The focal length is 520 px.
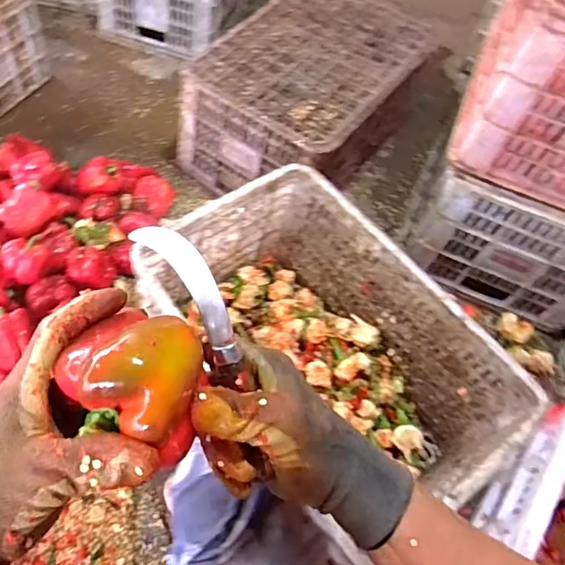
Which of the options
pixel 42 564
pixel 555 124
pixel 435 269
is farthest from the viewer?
pixel 435 269

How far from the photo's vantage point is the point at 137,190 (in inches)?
42.29

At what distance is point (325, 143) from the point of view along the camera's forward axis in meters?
0.938

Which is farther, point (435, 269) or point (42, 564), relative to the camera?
point (435, 269)

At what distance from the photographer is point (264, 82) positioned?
3.292ft

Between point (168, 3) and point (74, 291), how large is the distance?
0.828 metres

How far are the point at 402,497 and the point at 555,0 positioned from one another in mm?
662

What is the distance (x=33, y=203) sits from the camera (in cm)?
90.0

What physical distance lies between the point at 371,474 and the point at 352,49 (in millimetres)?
992

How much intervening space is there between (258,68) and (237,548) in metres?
0.881

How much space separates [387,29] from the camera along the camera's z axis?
3.835ft

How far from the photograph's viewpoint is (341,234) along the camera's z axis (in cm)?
90.6

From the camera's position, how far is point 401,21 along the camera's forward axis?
1.202 meters

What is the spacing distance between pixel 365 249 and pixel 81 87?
88.1 cm

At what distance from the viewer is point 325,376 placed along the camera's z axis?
0.908 metres

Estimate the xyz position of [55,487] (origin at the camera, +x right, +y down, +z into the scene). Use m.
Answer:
(-0.117, 0.105, 0.257)

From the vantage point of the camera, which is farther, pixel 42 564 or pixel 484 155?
pixel 484 155

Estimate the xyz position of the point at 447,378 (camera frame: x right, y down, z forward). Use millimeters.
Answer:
(246, 147, 884)

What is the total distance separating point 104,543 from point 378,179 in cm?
94.0

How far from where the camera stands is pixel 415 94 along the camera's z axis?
149.7 centimetres

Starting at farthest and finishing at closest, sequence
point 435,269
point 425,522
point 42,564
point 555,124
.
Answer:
point 435,269 > point 555,124 > point 42,564 > point 425,522

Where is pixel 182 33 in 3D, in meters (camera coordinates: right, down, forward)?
(-0.270, -0.661, 1.334)

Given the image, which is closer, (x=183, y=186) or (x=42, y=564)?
(x=42, y=564)
